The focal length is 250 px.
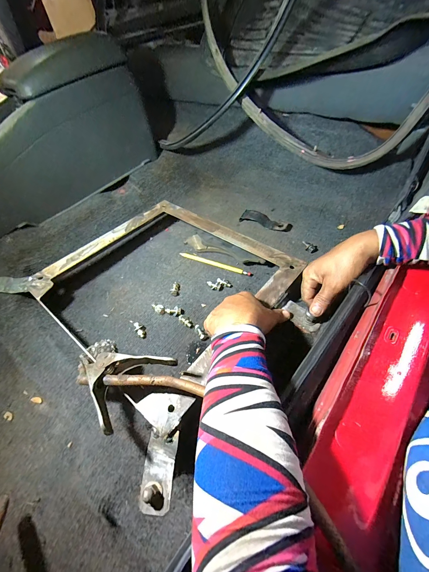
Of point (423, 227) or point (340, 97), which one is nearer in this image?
point (423, 227)

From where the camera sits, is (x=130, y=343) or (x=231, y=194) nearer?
(x=130, y=343)

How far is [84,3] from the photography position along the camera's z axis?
86.1 cm

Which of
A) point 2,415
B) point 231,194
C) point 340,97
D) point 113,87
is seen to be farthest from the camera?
point 231,194

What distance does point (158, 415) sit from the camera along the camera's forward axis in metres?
0.313

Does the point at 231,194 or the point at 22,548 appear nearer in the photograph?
the point at 22,548

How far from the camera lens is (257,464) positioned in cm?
18.3

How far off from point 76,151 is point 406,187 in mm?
694

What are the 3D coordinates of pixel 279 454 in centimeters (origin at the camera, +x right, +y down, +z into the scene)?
(5.0, 13.0, 19.2)

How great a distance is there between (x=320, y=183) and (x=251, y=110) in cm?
24.4

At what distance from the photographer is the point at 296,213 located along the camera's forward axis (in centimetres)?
65.2

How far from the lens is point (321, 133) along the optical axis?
56.8 centimetres

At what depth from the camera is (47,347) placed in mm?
428

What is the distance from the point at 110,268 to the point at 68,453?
1.189 feet

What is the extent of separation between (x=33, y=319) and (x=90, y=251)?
0.165 m

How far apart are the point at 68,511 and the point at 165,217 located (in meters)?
0.596

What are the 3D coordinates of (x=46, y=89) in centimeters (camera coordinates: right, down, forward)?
(-31.8, -37.3, 47.3)

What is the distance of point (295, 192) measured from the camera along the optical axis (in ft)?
2.215

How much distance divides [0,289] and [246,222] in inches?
20.97

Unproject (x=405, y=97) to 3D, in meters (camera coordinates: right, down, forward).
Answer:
(0.369, -0.364, 0.482)

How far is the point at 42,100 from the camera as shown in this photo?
1.556 feet

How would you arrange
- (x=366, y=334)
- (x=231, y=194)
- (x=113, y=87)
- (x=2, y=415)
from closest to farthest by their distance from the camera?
(x=366, y=334) → (x=2, y=415) → (x=113, y=87) → (x=231, y=194)

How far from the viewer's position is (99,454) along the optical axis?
11.71 inches
